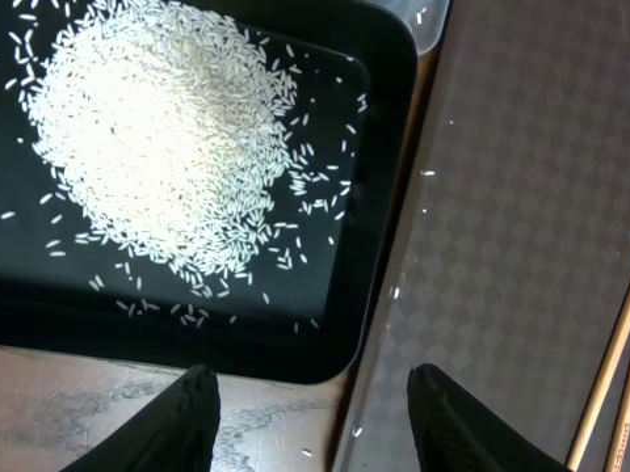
Question: The spot at pixel x=411, y=89 and the spot at pixel x=554, y=222: distance? Measure in millimeters. No need to be exact. Answer in JSON.
Answer: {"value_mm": 140}

Question: From the camera, how far is the spot at pixel x=411, y=89? Measure in millimeters. No need to be exact. Answer in JSON.
Answer: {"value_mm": 215}

Question: Need depth of the spot at pixel x=554, y=222 from the camera. Measure in millimeters. No need to be exact. Answer in JSON.
Answer: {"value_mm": 278}

Question: What is the depth value of the spot at pixel x=377, y=451? Measure in millimeters. No need to be exact. Answer in JSON.
Answer: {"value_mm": 263}

Question: Camera-to-spot at pixel x=208, y=185 range? Measure in millimeters. No need to be exact. Answer in JSON.
Answer: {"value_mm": 230}

